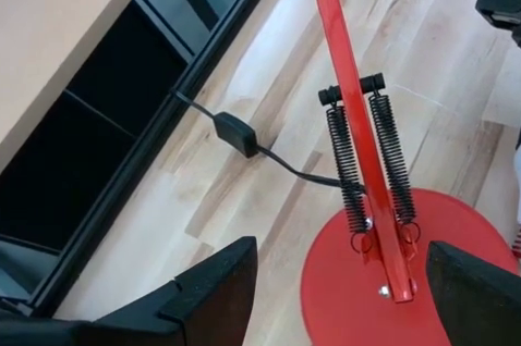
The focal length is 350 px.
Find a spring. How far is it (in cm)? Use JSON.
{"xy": [379, 103], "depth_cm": 16.7}
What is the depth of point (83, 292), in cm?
35.7
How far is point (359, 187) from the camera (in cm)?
17.8
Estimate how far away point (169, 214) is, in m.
0.360
